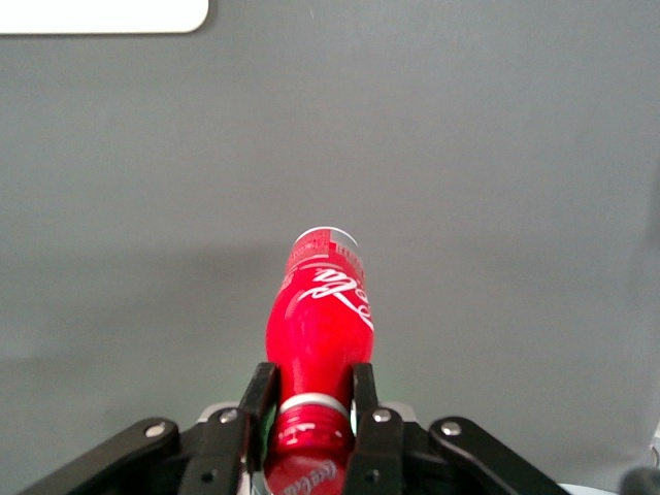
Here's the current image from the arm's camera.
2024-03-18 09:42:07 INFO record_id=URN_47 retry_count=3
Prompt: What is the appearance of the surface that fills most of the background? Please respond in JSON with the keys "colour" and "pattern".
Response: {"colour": "grey", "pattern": "plain"}

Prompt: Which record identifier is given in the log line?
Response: The record identifier is URN_47.

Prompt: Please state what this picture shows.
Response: The picture shows a red Coca-Cola bottle between the black fingers of a gripper, against a plain grey surface.

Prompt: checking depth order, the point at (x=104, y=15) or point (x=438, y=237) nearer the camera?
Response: the point at (x=104, y=15)

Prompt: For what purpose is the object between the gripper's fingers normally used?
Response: Holding a beverage

